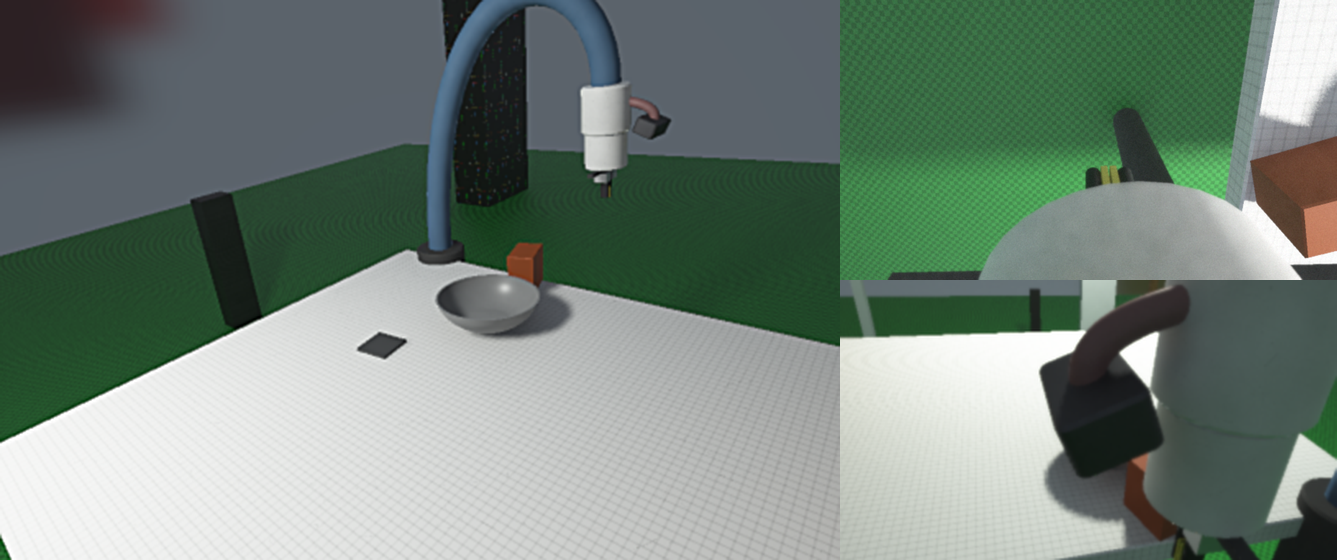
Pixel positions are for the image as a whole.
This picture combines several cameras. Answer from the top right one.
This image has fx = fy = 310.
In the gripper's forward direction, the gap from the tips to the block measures 5.8 cm.
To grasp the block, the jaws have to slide right.
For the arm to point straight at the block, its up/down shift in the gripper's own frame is 4.7 cm down.
